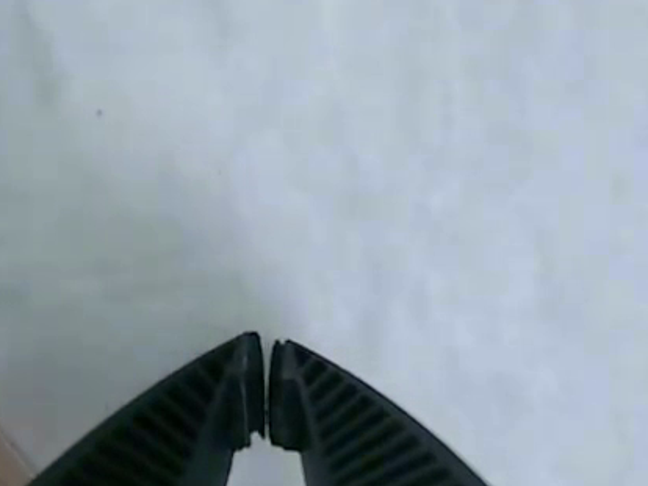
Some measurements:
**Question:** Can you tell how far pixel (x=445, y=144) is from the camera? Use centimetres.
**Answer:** approx. 11.2cm

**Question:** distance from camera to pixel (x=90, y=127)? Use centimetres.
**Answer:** approx. 11.1cm

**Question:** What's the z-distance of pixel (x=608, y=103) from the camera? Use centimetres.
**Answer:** approx. 11.0cm

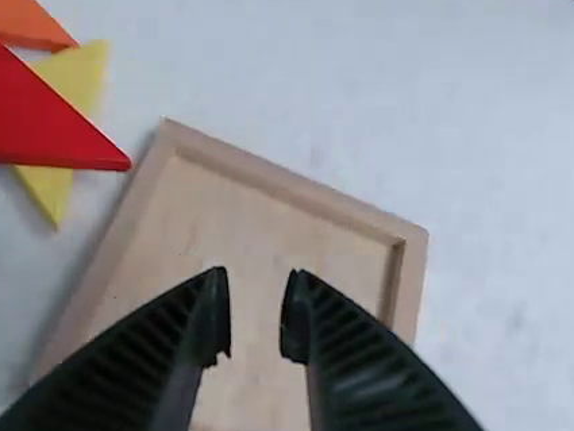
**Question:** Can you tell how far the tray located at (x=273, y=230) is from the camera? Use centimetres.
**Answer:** approx. 23.8cm

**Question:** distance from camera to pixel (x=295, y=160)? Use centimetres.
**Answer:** approx. 26.1cm

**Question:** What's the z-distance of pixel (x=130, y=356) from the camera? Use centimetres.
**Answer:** approx. 9.4cm

